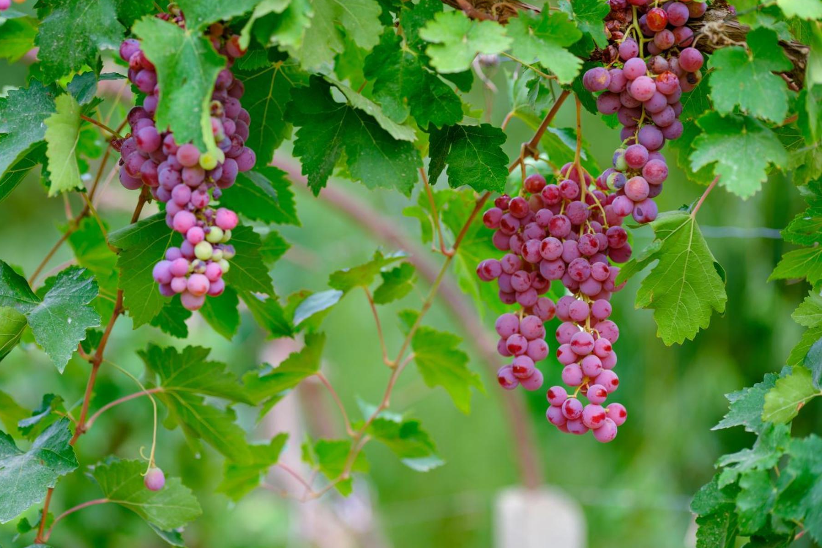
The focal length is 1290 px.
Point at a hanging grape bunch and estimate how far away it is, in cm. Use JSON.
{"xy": [190, 174], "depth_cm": 98.0}
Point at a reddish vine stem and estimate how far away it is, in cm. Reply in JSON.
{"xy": [94, 370], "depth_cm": 116.1}
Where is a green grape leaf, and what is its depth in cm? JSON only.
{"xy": [46, 310], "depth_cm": 107.5}
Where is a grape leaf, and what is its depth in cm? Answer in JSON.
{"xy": [78, 2], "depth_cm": 102.4}
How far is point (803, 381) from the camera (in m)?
1.04
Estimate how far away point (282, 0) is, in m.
0.94
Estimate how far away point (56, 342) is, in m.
1.05
